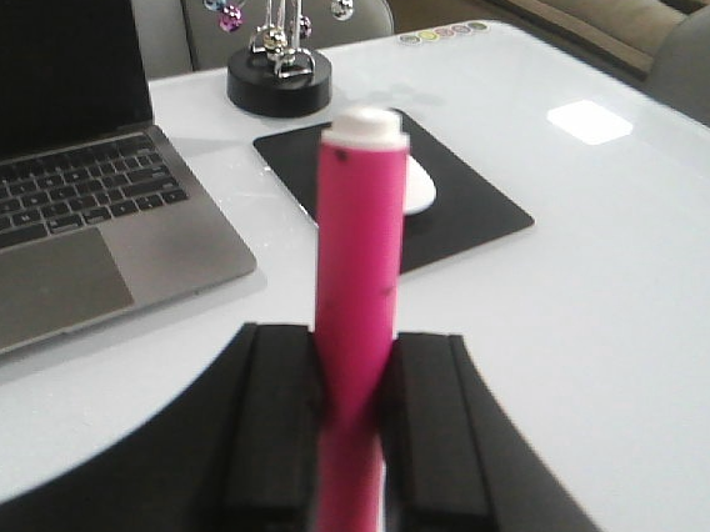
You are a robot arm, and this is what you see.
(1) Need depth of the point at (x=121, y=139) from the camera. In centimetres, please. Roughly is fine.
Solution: 52 cm
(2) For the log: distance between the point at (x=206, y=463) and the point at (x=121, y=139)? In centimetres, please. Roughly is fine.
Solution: 50 cm
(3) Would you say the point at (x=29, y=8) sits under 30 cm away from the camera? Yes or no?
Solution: no
